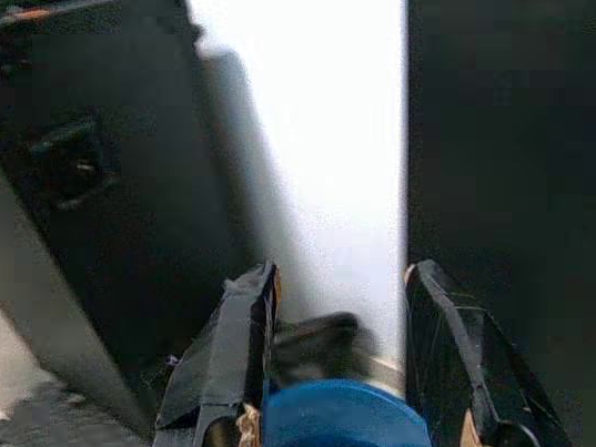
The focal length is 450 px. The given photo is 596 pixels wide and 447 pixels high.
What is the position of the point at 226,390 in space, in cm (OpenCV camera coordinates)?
(-1.1, 2.5, 6.6)

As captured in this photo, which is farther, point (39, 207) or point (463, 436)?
point (39, 207)

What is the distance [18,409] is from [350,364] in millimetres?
796

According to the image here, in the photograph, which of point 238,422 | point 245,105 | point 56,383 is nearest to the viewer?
point 238,422

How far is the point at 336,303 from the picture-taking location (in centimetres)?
84.2

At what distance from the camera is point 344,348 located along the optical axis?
87.8 cm

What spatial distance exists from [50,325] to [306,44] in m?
0.627

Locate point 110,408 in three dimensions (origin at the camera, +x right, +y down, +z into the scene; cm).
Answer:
(-36.0, 35.6, 85.8)

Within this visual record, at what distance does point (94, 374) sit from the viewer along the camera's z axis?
788 mm

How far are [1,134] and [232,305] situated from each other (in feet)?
1.770

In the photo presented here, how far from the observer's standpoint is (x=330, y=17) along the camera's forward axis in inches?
21.04

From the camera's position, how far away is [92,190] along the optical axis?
2.009ft

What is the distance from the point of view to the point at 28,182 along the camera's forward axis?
536mm

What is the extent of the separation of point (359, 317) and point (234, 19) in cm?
53.9

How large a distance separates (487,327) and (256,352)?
39 mm

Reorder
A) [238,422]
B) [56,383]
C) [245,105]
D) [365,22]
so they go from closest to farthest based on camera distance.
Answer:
[238,422]
[365,22]
[245,105]
[56,383]

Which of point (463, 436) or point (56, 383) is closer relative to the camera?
point (463, 436)

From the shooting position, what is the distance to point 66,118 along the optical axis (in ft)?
1.848

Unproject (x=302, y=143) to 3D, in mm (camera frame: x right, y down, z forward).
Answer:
(7, -122, 684)

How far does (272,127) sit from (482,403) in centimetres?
66.4

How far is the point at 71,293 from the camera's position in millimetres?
621

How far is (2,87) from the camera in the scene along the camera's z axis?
19.46 inches

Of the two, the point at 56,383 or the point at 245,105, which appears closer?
the point at 245,105
